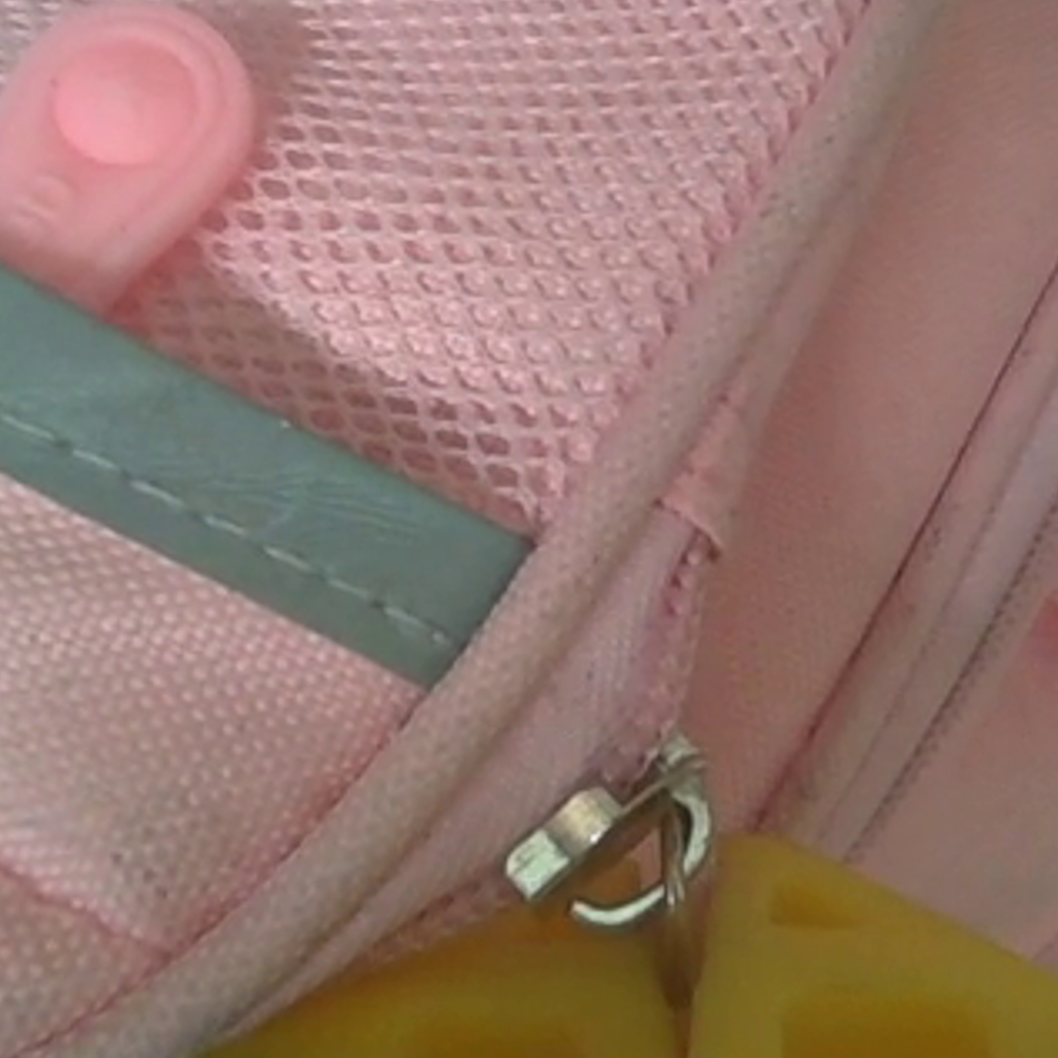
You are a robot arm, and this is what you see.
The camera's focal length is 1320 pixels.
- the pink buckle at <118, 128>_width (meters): 0.015
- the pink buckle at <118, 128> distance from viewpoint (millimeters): 84
